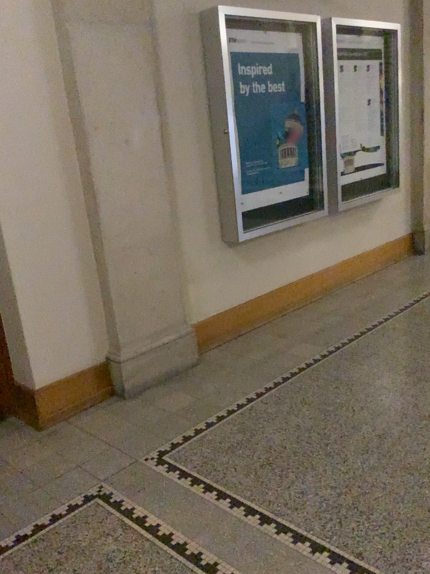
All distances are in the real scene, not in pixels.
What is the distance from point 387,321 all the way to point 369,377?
94cm

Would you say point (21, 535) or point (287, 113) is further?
point (287, 113)

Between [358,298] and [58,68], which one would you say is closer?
[58,68]

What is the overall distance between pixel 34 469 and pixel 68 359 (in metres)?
0.68

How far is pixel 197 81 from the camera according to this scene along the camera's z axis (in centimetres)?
363

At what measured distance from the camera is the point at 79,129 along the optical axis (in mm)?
3011

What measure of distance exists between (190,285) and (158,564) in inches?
81.8

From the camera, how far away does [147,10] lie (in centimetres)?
319

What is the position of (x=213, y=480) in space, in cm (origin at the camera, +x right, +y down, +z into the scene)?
(-1, 85, 246)

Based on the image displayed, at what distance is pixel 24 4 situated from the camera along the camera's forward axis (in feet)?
9.00

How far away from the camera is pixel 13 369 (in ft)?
10.2

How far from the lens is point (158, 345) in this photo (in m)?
3.49

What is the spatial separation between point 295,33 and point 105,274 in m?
2.35

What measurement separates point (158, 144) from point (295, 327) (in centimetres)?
171

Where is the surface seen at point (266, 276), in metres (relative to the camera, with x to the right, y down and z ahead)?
(0.40, -0.08, 4.38)

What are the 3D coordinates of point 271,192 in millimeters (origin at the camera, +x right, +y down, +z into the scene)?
(424, -704, 4158)

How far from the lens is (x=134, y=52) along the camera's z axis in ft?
10.1

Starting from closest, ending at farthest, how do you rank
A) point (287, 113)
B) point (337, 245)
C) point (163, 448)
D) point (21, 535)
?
point (21, 535) < point (163, 448) < point (287, 113) < point (337, 245)

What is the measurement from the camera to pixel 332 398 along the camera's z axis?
306 cm

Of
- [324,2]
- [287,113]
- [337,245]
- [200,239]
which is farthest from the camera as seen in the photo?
[337,245]

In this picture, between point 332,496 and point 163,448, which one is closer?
point 332,496

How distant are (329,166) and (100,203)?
7.32 ft

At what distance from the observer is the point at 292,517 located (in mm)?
2178
